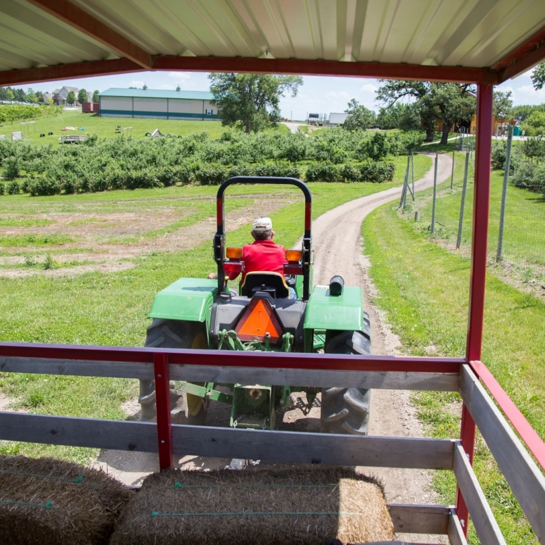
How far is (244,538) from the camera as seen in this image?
2443 mm

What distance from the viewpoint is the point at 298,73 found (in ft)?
10.4

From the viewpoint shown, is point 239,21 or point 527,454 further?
point 239,21

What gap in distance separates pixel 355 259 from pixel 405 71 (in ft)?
31.5

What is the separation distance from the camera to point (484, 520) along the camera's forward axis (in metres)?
2.40

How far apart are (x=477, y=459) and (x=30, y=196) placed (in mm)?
29074

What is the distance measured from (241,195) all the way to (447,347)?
19893 millimetres

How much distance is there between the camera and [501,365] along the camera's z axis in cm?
597

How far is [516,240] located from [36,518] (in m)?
11.1

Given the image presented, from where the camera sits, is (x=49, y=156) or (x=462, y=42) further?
(x=49, y=156)

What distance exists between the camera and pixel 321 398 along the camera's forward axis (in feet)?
13.4

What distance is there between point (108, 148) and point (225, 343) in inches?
1406

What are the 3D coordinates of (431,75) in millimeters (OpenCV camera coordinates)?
(874, -1080, 3064)

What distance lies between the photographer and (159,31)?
9.76 ft

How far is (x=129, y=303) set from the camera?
28.4 feet

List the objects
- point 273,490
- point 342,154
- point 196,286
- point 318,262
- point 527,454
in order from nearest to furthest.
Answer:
point 527,454 < point 273,490 < point 196,286 < point 318,262 < point 342,154

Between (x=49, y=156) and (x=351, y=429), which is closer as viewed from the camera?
(x=351, y=429)

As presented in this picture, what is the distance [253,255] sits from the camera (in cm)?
489

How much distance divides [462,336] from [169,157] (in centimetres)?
2928

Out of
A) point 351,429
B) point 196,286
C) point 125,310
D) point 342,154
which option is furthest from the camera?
point 342,154

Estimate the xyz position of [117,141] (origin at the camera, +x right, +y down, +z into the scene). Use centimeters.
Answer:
(-1109, -938, 3991)

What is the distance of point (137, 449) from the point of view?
3029mm

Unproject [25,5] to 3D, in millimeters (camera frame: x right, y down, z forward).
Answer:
(-1192, -1287, 2691)
